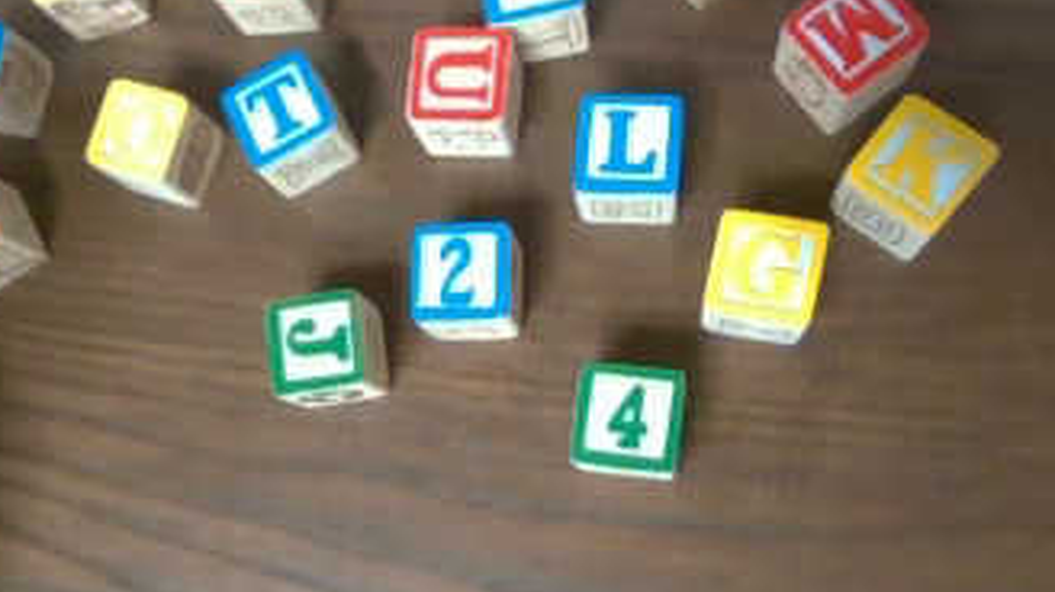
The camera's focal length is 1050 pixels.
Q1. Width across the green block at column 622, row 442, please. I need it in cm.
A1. Around 3 centimeters

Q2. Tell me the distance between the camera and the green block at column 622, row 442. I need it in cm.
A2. Around 30 centimeters

